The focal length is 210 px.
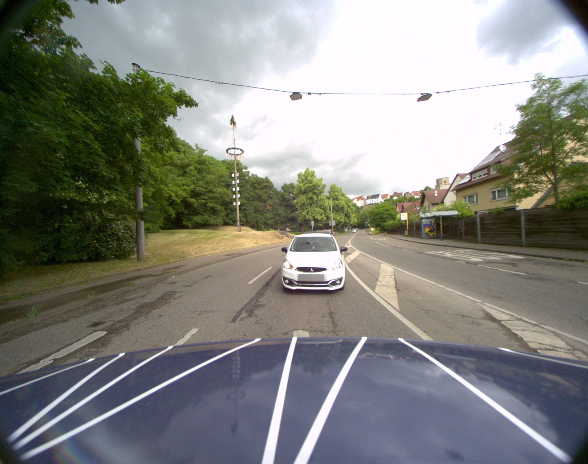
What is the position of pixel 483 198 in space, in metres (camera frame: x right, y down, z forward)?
(23.73, -4.55, 25.94)

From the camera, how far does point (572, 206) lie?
9.05m

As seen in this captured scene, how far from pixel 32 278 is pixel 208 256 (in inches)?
290

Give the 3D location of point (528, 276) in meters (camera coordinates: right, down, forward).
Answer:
(7.61, 1.37, 6.72)

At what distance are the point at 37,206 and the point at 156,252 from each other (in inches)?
286

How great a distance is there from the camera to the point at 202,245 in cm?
1762

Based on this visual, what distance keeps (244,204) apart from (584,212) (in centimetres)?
4471

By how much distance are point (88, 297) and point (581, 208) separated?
59.5ft

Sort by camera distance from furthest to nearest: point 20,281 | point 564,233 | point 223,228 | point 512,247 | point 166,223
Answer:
point 223,228, point 166,223, point 512,247, point 564,233, point 20,281

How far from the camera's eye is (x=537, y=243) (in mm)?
10668

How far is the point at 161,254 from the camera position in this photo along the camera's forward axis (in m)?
12.9

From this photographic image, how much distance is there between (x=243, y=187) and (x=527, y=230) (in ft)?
151

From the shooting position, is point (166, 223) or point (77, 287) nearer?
point (77, 287)

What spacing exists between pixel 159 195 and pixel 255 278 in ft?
71.1

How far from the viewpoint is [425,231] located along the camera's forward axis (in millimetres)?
22566

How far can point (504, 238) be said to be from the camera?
12.5 metres

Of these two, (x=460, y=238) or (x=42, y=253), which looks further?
(x=460, y=238)

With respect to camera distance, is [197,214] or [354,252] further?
[197,214]

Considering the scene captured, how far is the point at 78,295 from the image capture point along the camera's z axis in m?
5.83

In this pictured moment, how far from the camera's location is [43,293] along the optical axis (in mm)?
5918

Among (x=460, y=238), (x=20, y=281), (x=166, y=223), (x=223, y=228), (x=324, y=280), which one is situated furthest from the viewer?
(x=223, y=228)

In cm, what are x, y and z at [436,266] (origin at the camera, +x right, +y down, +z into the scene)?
(609, 139, 890)

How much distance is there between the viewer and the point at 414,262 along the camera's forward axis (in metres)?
10.1
